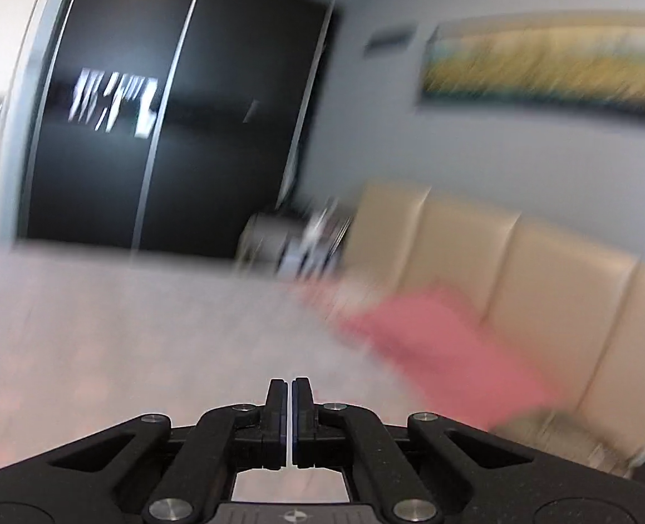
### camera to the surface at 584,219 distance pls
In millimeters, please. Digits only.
1137

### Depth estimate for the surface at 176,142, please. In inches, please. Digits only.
92.5

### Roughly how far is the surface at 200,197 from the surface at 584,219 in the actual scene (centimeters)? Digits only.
212.6

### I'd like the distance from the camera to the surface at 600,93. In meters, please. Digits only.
1.059

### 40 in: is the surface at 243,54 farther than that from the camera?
yep

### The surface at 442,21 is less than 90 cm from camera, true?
nope

